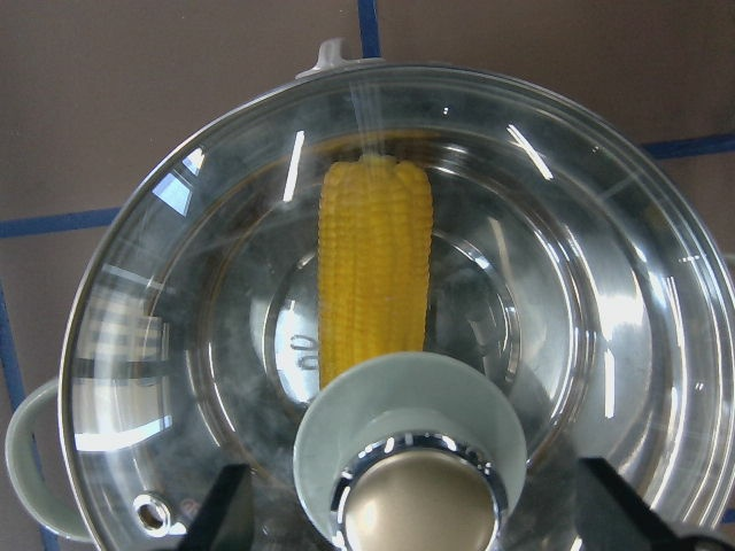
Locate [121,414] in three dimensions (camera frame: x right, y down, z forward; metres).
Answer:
(-0.095, 0.054, 0.198)

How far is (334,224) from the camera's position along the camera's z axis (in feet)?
0.745

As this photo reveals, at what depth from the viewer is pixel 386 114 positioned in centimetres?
18.6

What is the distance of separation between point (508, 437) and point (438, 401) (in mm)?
29

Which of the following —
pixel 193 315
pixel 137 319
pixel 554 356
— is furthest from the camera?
pixel 554 356

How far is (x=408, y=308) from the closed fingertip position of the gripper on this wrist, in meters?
0.083

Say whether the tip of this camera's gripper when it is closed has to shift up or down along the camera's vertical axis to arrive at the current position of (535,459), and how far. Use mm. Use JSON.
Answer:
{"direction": "down", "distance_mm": 36}

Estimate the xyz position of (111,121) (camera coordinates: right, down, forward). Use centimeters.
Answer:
(-14.9, -8.6, 30.1)

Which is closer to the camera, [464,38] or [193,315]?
[193,315]

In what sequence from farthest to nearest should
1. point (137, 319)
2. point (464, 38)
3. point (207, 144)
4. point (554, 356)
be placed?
point (464, 38)
point (554, 356)
point (137, 319)
point (207, 144)

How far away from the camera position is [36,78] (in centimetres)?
29.7

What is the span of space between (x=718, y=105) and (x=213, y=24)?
291 millimetres

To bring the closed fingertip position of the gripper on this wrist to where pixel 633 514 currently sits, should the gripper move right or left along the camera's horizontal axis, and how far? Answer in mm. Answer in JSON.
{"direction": "right", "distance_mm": 45}

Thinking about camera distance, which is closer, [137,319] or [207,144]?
[207,144]

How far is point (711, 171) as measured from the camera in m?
0.309

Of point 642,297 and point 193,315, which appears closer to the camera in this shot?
point 642,297

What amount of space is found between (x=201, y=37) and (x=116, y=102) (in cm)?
6.1

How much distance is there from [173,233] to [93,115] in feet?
0.525

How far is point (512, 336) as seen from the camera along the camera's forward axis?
11.02 inches

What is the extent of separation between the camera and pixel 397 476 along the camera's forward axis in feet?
0.425

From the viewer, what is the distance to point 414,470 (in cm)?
12.9

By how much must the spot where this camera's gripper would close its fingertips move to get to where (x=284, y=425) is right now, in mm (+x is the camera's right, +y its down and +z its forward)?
(-59, 21, 121)

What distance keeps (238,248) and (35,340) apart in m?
0.175

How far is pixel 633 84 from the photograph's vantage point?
0.988 ft

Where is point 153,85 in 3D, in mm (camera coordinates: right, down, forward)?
(-125, -105, 299)

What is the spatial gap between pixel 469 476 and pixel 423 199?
0.125 m

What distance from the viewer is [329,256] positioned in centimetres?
23.1
